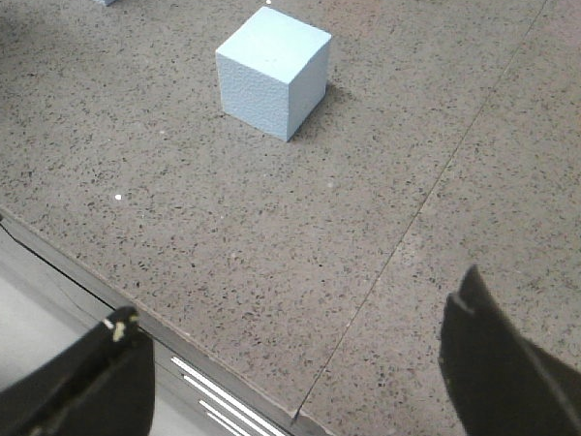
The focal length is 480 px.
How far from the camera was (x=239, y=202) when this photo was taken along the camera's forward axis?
33.0 cm

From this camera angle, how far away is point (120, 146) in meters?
0.35

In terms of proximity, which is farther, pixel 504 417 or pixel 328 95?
pixel 328 95

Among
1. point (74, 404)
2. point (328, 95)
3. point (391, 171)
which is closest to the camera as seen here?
point (74, 404)

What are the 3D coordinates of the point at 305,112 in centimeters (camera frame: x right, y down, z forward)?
(1.1, -8.0, 36.3)

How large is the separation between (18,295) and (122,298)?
105.1 cm

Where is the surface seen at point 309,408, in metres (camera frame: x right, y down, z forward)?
(0.010, 0.103, 0.263)

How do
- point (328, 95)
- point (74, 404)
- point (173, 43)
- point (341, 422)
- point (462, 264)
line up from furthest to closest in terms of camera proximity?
1. point (173, 43)
2. point (328, 95)
3. point (462, 264)
4. point (341, 422)
5. point (74, 404)

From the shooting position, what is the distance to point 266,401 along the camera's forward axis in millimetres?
270

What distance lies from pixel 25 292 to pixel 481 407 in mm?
1294

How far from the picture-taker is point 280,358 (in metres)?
0.28

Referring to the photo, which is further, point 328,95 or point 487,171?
point 328,95

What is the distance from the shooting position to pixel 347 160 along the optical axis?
0.35 meters

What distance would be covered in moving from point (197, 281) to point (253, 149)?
111mm

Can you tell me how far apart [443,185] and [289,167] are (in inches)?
4.39

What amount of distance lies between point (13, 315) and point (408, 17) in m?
1.13

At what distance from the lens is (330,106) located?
38.0 centimetres

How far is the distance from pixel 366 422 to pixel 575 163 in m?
0.25

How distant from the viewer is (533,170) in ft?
1.16

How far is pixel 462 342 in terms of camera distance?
0.10 m

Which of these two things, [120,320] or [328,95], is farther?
[328,95]

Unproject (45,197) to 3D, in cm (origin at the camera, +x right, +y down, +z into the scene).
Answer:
(-16.7, -1.4, 32.5)

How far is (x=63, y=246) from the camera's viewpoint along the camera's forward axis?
307 mm
